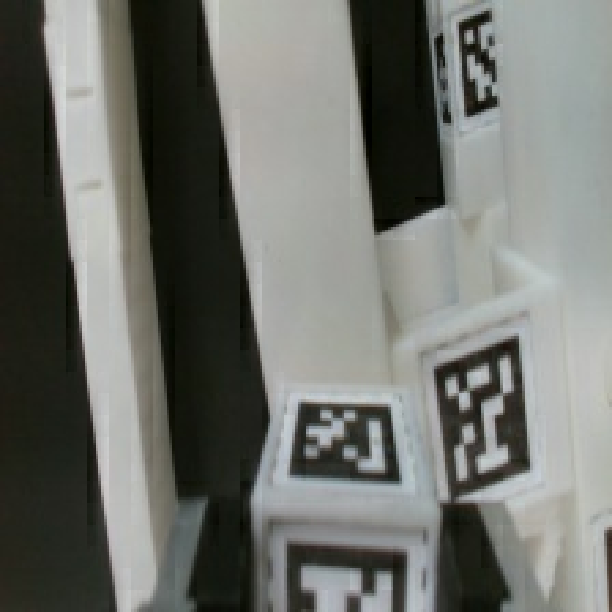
At what distance from the camera does the point at [465, 195] appear? Roughly is fine.
7 inches
Distance from camera: which is greater, the point at [351, 252] or the point at [389, 249]?
the point at [389, 249]
The point at [501, 178]: more than 9 inches from the lens or not? (yes/no)
no
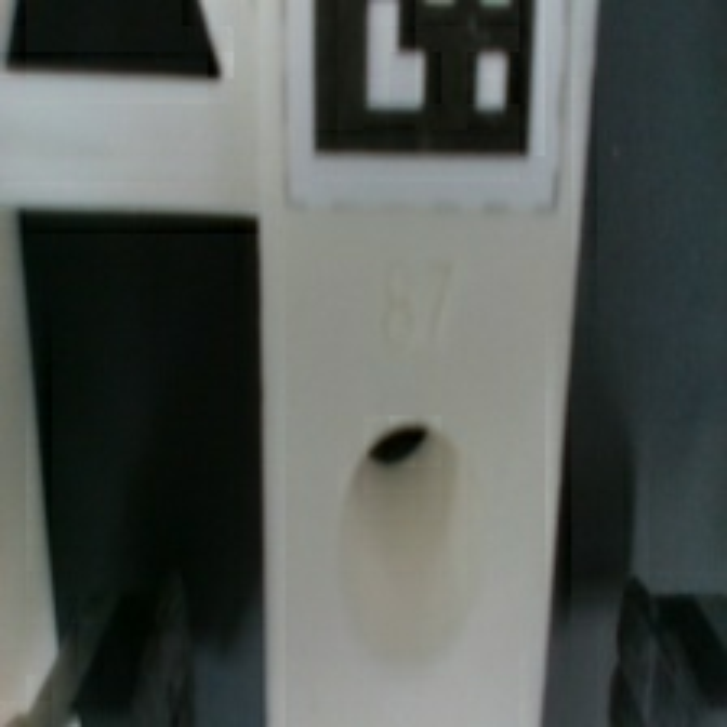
At what distance from the camera does the point at [14, 644] appear? Roughly is fine.
3 inches
The point at [705, 322]: more than 4.3 inches from the lens or not? (yes/no)
no
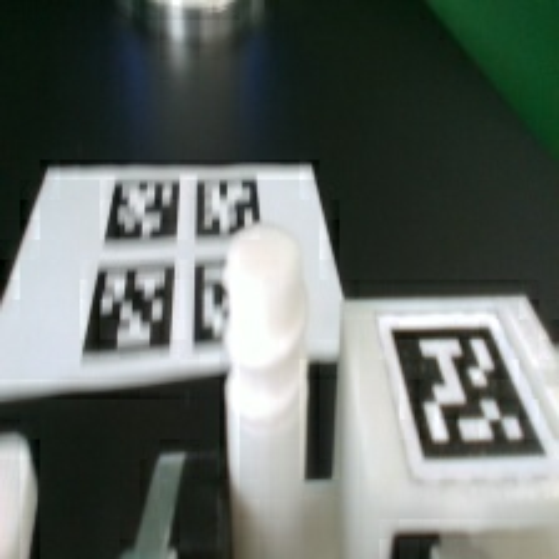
At what distance from the camera does the point at [165, 328] appear? Roughly is fine.
9 inches
The point at [175, 200]: more than 20 inches from the lens or not? (yes/no)
no
